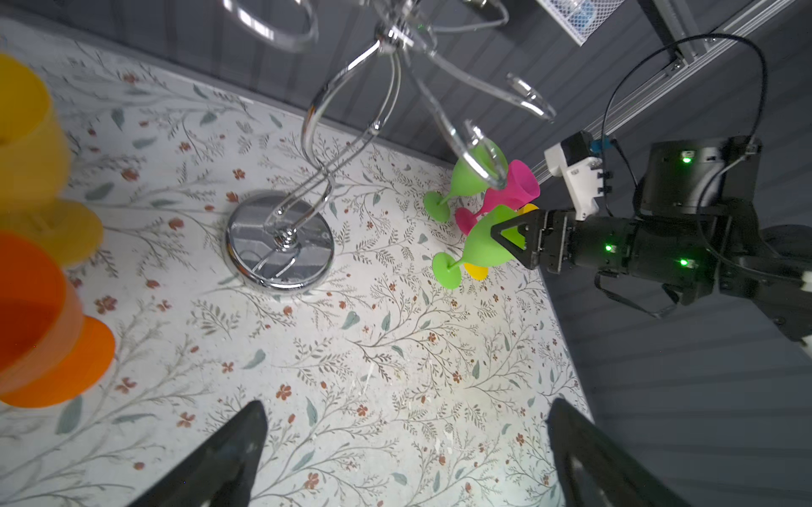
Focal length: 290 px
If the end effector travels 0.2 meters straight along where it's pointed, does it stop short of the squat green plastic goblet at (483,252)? Yes
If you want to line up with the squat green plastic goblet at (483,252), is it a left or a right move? Right
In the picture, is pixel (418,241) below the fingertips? No
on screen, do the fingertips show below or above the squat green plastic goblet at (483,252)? Below
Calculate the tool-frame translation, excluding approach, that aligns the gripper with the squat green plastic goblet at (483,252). Right: 0.130 meters; down: 0.117 meters
